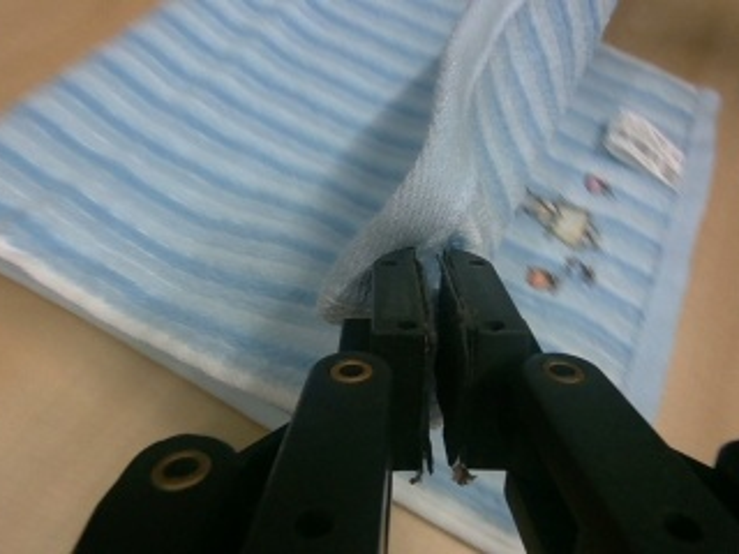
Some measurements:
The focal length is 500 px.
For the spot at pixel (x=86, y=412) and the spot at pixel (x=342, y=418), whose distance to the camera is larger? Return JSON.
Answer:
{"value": "spot at pixel (x=86, y=412)"}
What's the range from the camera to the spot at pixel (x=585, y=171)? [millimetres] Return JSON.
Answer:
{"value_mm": 233}
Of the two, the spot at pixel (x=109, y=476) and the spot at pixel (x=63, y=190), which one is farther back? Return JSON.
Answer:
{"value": "spot at pixel (x=63, y=190)"}
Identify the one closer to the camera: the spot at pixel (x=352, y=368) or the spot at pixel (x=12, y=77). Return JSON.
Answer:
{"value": "spot at pixel (x=352, y=368)"}
